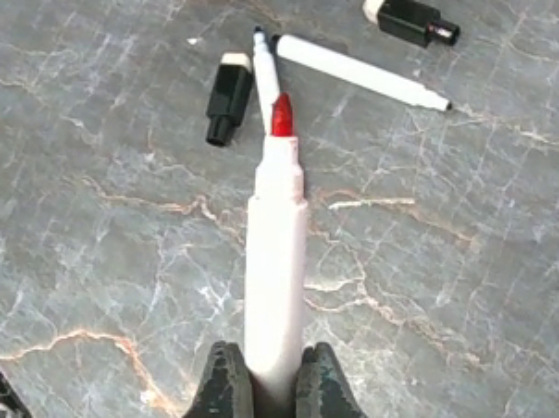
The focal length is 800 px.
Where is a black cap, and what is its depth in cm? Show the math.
Position in the image: (413, 13)
Opposite edges: (363, 2), (456, 39)
Span in pixels = √((456 − 363)² + (39 − 2)²) = 100 px
True span ≈ 4.1 cm
Depth = focal length × true span / span in pixels = 800 × 4.1 / 100 = 32.8 cm
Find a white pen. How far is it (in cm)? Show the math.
Position in the image: (361, 74)
Opposite edges: (277, 43), (449, 106)
Span in pixels = √((449 − 277)² + (106 − 43)²) = 183 px
True span ≈ 7.8 cm
Depth = focal length × true span / span in pixels = 800 × 7.8 / 183 = 34.1 cm
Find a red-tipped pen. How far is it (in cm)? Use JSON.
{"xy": [276, 258], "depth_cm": 12.2}
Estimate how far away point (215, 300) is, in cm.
31.9
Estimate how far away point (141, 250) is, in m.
0.336
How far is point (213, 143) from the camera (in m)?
0.337
